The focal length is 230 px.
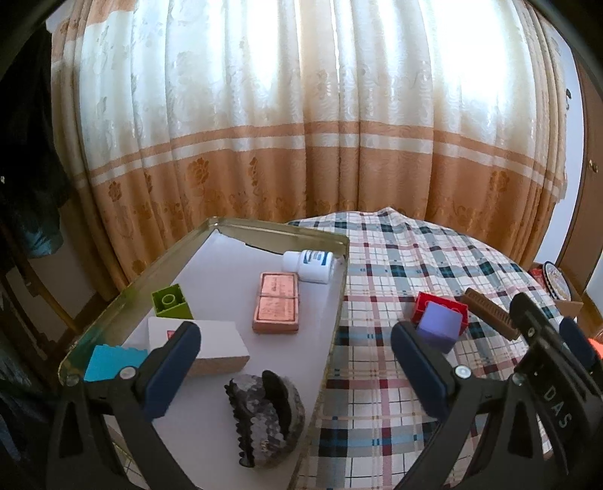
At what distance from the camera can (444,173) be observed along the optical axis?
19.05 inches

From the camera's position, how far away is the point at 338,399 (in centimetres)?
16.0

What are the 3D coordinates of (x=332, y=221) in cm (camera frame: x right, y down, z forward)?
(6.6, -6.4, 39.4)

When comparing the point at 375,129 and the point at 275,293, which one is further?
the point at 375,129

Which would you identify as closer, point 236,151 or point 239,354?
point 239,354

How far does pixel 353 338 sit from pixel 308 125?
1.618 feet

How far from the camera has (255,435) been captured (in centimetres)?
10.4

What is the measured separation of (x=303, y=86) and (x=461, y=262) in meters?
0.51

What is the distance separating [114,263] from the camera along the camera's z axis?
0.84 metres

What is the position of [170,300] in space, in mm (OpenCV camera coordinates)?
(-115, 40, 188)

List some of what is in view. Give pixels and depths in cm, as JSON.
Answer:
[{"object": "white bottle", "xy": [311, 264], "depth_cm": 25.0}]

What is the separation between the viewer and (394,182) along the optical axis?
20.39 inches

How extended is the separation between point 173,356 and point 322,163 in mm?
551

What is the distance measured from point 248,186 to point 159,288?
1.319 feet

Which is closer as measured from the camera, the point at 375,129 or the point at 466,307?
the point at 466,307

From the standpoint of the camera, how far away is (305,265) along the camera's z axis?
25.2 cm

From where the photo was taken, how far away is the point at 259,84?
471mm

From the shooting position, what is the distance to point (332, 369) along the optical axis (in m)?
0.19
